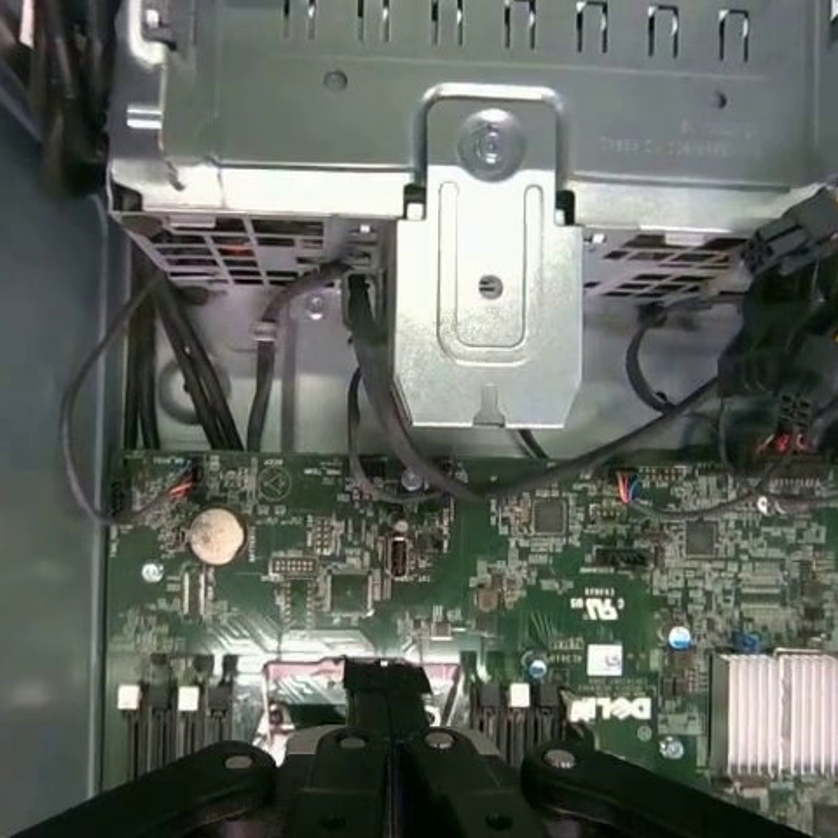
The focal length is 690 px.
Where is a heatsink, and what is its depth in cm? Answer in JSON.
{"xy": [777, 706], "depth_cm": 25.3}
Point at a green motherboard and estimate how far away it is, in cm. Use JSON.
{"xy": [557, 611], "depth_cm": 25.9}
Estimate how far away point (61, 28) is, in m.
0.149
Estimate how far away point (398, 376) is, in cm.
17.5
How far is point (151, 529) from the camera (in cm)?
25.5
